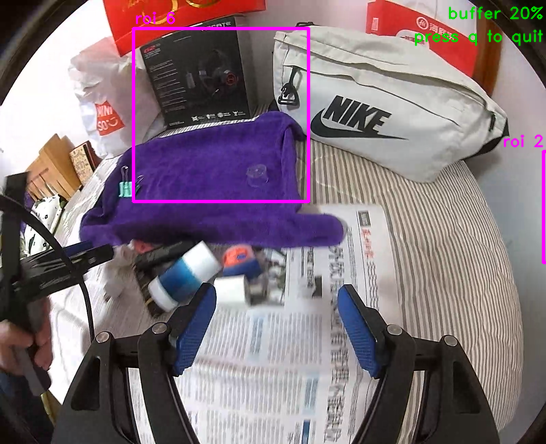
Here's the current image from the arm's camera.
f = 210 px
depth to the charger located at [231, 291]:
17.8 cm.
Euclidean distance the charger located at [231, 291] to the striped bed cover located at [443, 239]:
26.5 cm.
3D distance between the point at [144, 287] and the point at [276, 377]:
17.1 cm.
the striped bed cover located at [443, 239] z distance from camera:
21.3 cm.
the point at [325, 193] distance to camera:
26.5 cm.
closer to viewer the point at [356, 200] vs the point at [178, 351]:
The point at [178, 351].
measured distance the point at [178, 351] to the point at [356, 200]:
25.4 cm.
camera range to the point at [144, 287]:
20.0 cm.
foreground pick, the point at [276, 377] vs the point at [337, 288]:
The point at [276, 377].
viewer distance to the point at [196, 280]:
18.9 cm.
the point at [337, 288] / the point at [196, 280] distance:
13.7 cm.
